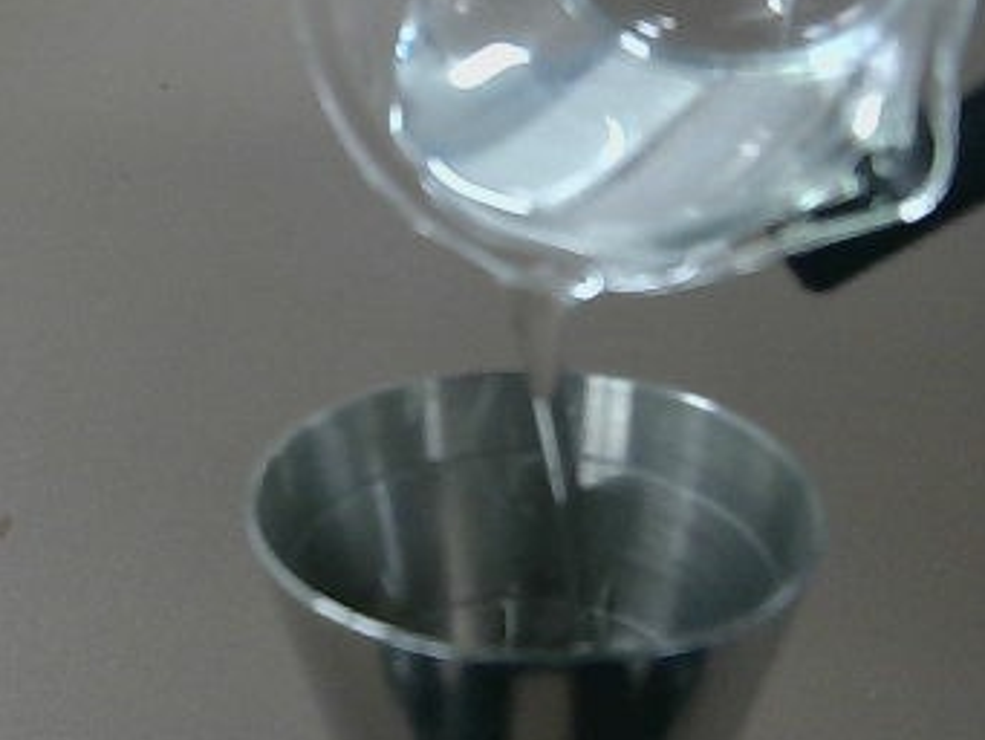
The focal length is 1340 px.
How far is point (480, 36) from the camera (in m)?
0.107
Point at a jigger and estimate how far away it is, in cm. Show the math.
Position in the image: (538, 669)
Edges: (293, 637), (778, 637)
Span in pixels = 778 − 293 = 485 px
Actual span ≈ 3.7 cm
Depth = focal length × actual span ÷ span in pixels = 1340 × 3.7 ÷ 485 = 10.2 cm
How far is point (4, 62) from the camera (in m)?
0.566
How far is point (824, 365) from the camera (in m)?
0.377
